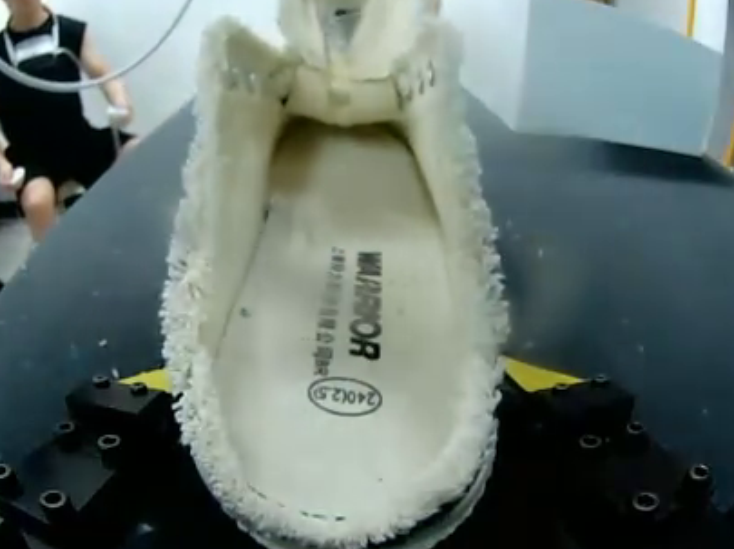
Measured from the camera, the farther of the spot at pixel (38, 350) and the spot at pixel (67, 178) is the spot at pixel (67, 178).
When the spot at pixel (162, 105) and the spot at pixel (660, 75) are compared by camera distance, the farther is the spot at pixel (162, 105).
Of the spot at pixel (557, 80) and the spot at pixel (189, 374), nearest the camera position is the spot at pixel (189, 374).
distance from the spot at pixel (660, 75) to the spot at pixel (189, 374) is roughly 462 millimeters
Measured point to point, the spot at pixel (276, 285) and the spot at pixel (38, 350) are 114 millimeters apart.
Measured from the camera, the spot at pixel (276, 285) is 120 millimeters away.
